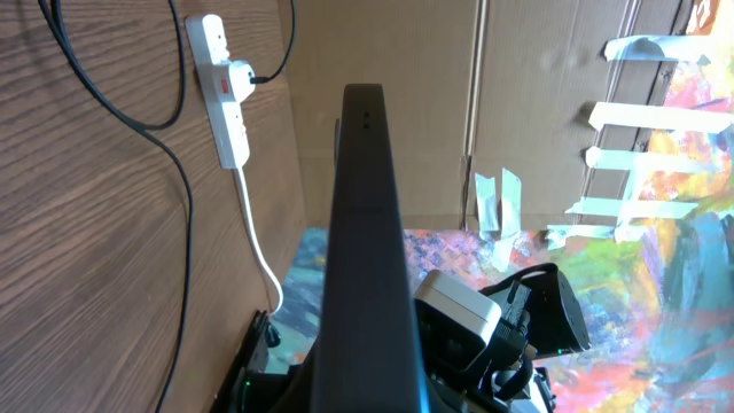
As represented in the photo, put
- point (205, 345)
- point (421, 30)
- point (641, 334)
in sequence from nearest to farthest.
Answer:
1. point (205, 345)
2. point (421, 30)
3. point (641, 334)

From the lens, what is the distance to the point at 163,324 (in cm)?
41.8

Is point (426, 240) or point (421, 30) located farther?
point (426, 240)

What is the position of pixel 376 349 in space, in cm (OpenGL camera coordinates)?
(0.1, -2.4, -6.2)

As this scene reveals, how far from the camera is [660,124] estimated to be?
877 mm

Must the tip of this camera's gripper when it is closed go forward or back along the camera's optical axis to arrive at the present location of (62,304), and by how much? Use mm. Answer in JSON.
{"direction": "forward", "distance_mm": 196}

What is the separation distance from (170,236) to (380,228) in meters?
0.419

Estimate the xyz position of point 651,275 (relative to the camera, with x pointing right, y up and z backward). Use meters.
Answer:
(0.820, -0.198, -1.065)

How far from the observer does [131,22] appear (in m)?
0.368

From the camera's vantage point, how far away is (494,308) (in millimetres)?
194

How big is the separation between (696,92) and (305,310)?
1.141 metres

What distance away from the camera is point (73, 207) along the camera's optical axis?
0.302m

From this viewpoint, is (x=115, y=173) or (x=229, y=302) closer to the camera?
(x=115, y=173)

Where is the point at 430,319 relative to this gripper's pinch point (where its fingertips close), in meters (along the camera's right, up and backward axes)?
(0.033, -0.023, -0.094)

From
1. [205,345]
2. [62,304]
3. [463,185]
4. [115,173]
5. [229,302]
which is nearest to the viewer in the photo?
[62,304]

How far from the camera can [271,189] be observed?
0.764 metres

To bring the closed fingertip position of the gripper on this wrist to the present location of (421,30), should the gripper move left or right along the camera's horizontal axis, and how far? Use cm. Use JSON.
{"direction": "right", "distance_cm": 11.8}

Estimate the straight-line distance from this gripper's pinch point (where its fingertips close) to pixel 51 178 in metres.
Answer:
0.311

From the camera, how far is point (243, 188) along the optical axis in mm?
608

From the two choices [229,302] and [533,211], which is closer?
[229,302]

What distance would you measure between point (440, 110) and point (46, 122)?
0.756 metres

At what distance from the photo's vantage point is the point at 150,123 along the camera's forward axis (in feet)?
1.300

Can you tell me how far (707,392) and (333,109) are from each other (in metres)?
1.541

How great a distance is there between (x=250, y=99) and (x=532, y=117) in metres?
0.640

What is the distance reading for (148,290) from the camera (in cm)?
39.2

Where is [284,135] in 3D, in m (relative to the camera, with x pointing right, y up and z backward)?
(-0.189, 0.162, -0.849)

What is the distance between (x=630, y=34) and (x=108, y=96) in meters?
0.963
